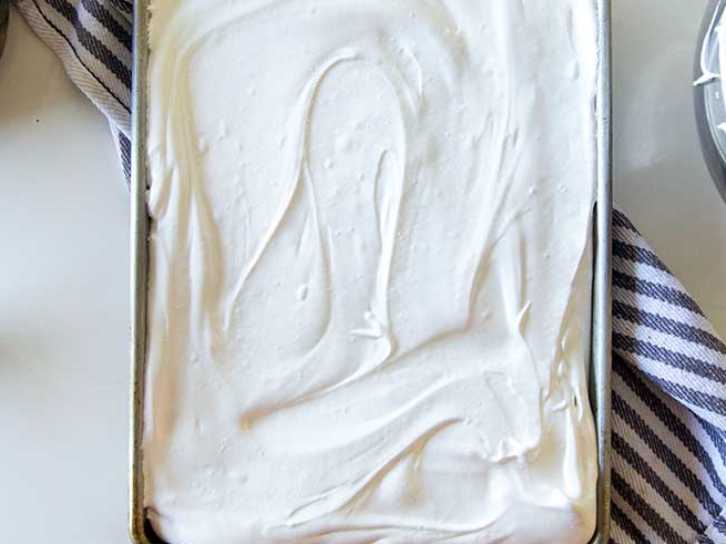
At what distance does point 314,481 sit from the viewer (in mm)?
633

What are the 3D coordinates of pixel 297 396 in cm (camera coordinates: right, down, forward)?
(-5, 9, 64)

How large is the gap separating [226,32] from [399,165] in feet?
0.50

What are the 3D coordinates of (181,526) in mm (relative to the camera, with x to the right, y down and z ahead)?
(-124, 174, 637)

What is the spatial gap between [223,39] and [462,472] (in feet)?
1.12

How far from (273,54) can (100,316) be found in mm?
258

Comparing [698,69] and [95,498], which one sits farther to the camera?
[95,498]

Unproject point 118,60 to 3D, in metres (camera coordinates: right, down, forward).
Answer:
(-0.19, -0.16, 0.70)

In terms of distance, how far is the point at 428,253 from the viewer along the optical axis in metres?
0.63

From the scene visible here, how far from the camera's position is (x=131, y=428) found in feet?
2.05

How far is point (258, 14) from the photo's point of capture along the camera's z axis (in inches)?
25.0

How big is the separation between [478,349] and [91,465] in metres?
0.33

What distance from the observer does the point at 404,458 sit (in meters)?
0.63

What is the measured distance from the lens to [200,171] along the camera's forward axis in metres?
0.63

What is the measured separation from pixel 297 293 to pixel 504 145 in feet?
0.57

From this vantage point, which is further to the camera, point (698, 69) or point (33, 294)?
point (33, 294)

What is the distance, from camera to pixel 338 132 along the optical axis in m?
0.63

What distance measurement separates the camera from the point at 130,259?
28.5 inches

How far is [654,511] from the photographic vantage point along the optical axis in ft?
2.33

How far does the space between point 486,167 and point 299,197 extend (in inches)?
5.1
